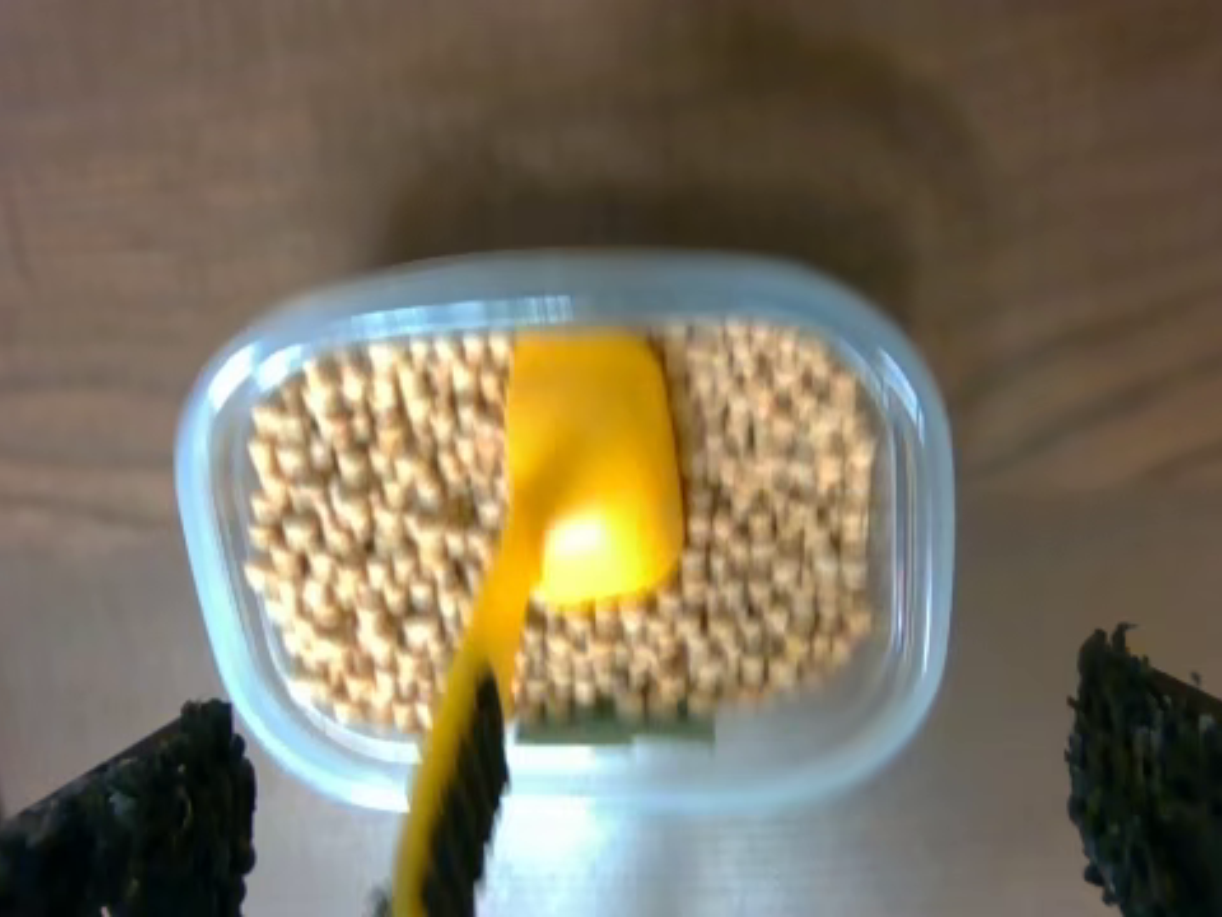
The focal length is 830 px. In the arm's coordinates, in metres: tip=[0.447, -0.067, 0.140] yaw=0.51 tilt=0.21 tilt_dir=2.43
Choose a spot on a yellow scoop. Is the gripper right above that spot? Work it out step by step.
Yellow scoop: at (589, 548)
Going straight down, the gripper lands at: (658, 533)
Error right in the image ~ -0.014 m
Error up in the image ~ -0.002 m
Image right, in the arm's axes = (cos(yaw), sin(yaw)) = (cos(0.51), sin(0.51)) = (0.873, 0.488)
Image up, in the arm's axes = (-sin(yaw), cos(yaw)) = (-0.488, 0.873)
Move = error right * image right + error up * image up = -0.014 * (0.873, 0.488) + (-0.002) * (-0.488, 0.873) = (-0.011, -0.009) m
New position = tip + move = (0.447, -0.067) + (-0.011, -0.009) = (0.436, -0.076) m
Length of the move = sqrt((-0.011)**2 + (-0.009)**2) = 0.014 m
Lined up (within 0.02 m)? 0.014 < 0.02, so yes
